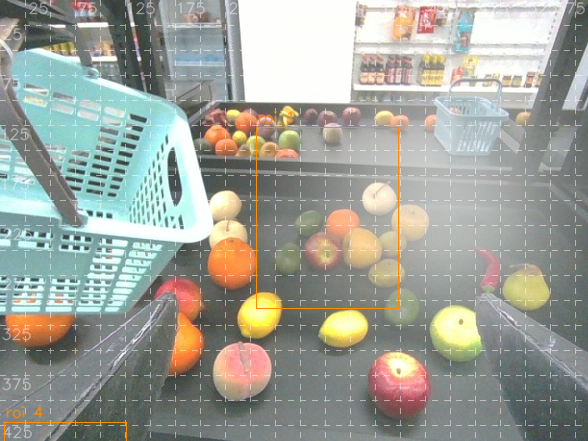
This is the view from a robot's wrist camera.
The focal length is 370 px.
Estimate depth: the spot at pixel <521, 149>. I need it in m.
Around 1.107 m.

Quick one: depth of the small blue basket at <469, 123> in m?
Around 1.498 m.

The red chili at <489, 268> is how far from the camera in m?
Around 0.796 m.

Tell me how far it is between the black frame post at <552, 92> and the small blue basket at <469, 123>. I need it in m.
Around 0.525 m.

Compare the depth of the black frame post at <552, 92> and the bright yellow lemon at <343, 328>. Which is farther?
The black frame post.

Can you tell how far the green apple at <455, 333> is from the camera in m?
Around 0.577 m.

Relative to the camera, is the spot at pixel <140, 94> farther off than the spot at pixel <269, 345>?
No.

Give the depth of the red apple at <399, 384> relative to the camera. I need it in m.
Around 0.488 m.

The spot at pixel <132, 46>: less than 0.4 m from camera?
No.

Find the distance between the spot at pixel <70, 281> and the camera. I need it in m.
Around 0.409 m.

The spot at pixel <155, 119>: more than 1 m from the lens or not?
No.

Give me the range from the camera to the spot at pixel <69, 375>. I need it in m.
Around 0.068 m.

